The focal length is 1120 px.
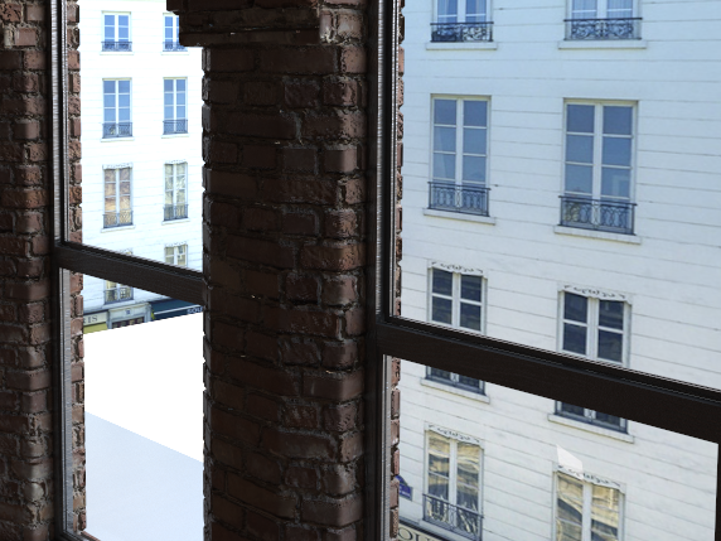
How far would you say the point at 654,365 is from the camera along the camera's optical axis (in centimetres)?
226

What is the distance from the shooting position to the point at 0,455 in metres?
3.84

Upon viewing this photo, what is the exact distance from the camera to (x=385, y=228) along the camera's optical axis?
2.69m

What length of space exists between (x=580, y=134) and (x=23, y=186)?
206 cm

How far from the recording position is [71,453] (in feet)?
12.5

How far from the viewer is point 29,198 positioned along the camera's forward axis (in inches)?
143

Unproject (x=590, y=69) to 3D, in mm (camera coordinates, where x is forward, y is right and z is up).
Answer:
(2259, 459, 402)

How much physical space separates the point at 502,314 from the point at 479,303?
0.06m

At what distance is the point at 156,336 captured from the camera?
133 inches

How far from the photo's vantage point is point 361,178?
2.66 metres

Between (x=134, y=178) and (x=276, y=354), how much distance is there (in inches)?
37.8

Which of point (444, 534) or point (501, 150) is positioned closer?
point (501, 150)

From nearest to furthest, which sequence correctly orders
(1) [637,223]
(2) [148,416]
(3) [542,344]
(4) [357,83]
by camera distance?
(1) [637,223], (3) [542,344], (4) [357,83], (2) [148,416]

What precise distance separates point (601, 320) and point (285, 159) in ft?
2.66

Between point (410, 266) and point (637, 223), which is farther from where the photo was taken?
point (410, 266)

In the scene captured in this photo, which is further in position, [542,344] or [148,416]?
[148,416]

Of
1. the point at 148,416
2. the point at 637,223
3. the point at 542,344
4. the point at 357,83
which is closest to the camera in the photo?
the point at 637,223

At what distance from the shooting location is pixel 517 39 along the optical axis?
237cm

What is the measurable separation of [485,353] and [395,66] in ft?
2.27

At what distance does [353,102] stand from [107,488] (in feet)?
5.67

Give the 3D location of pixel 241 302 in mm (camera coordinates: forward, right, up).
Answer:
(2799, -298, -79)

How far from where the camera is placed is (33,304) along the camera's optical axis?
371 cm

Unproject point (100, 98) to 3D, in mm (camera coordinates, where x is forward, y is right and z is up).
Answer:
(3478, -829, 544)
